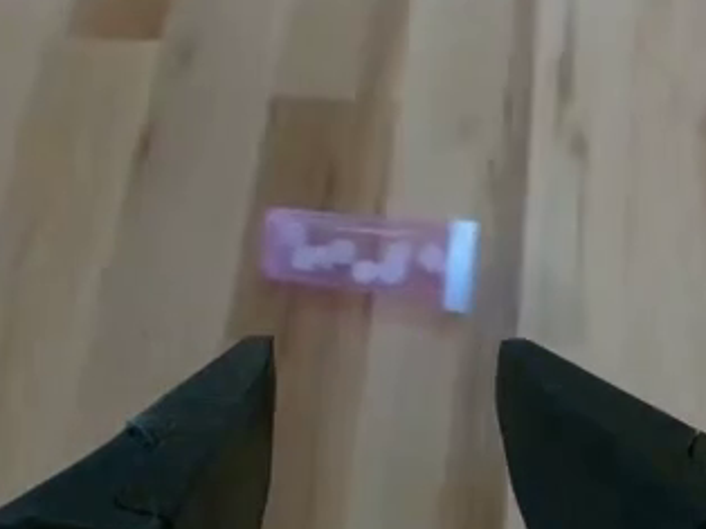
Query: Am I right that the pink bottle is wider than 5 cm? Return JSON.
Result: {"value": false}
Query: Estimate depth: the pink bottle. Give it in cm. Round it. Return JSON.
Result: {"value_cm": 23}
